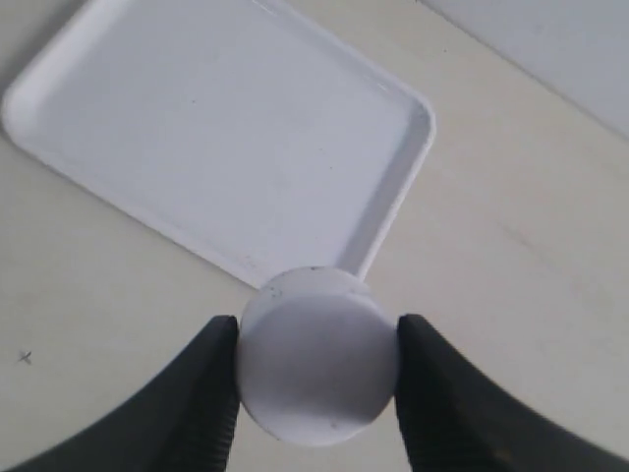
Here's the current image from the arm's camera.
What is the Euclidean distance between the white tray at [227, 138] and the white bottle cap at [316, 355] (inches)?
11
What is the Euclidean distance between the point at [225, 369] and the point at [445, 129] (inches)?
14
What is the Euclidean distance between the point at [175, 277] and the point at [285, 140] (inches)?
5
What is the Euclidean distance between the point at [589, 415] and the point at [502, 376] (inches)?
3
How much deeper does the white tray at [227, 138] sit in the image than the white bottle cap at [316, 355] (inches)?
10
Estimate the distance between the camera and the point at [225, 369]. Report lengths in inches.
4
